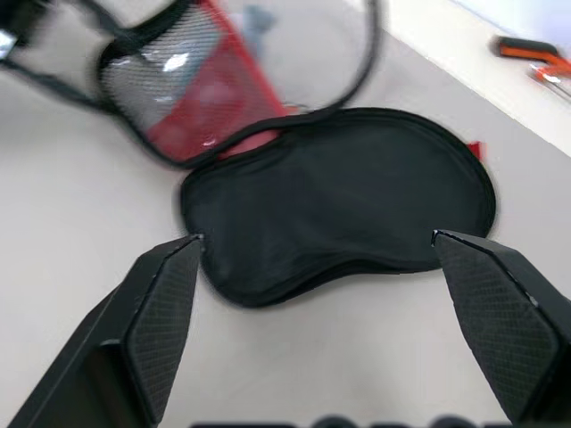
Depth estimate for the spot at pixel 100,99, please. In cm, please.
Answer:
27.0
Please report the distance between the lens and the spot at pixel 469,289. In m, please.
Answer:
0.086
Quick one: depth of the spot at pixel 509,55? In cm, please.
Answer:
45.6
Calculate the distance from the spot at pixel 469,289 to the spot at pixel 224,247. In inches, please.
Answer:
6.7
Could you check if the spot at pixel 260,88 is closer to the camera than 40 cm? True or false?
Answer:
true
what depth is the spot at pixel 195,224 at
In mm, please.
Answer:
240
